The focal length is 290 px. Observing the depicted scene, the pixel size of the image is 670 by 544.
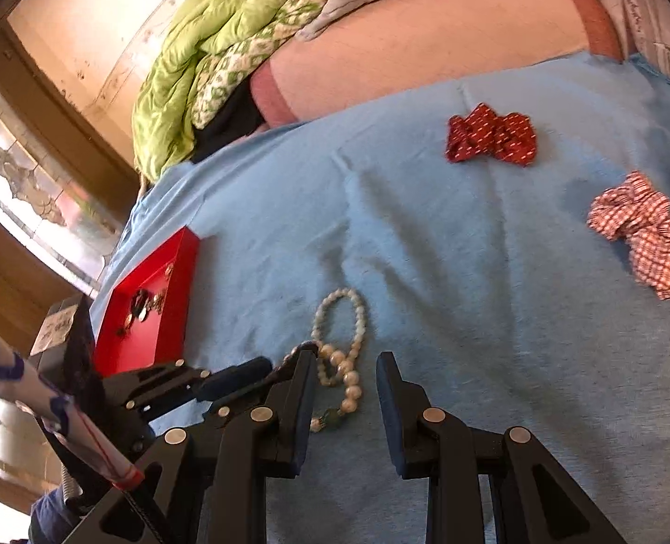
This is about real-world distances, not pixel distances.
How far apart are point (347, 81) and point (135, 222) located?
28.09 inches

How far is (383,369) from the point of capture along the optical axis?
10.6 cm

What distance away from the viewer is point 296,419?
0.252ft

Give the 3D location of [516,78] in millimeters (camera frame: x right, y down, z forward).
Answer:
(267, -296, 293)

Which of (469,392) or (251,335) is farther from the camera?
(251,335)

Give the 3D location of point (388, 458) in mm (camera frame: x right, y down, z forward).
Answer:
(29, 102, 132)

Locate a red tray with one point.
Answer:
(162,299)

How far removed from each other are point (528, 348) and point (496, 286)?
0.047 meters

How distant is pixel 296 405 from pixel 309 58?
0.590 meters

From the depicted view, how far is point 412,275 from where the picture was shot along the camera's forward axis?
0.198 metres

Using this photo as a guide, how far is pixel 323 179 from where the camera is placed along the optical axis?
336 millimetres

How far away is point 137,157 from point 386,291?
0.950 meters

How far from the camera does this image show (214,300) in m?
0.305

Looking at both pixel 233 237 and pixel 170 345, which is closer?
pixel 170 345

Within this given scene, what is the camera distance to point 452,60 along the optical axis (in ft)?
1.215

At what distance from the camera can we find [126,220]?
1032mm

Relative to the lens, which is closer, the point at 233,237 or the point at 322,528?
the point at 322,528

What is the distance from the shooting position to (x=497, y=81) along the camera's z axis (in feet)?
1.012

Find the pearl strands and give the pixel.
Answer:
[361,318]
